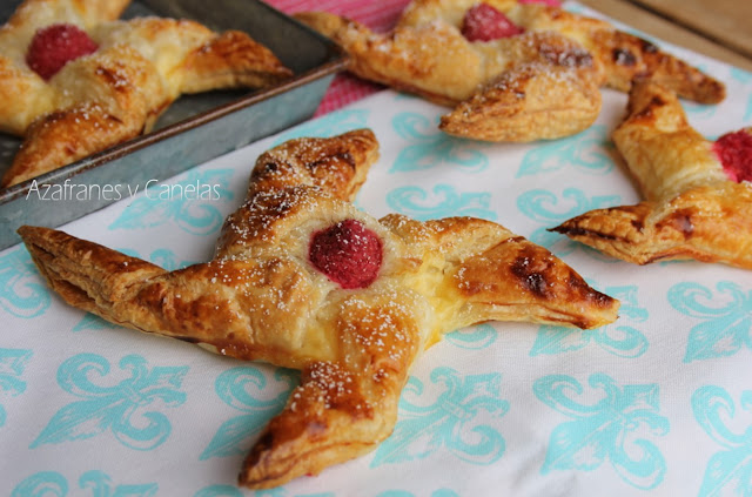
Question: How far is the golden baked pastry near x=324, y=294 from where the picture was taken?
Answer: 254 mm

Question: Which lies at a shorter distance from the camera: point x=100, y=129 or point x=444, y=385?
Answer: point x=444, y=385

Question: 190 mm: is the red raspberry near x=56, y=48 farther than that from the camera?
Answer: yes

Question: Is it more than 400 mm from the camera to point x=498, y=247?
Answer: no

Question: How far would I have to move to get from the red raspberry near x=56, y=48 to the golden baked pastry near x=324, y=294 in a straight line?
Answer: 130 mm

Question: the depth at point x=347, y=162?
Answer: 296 mm

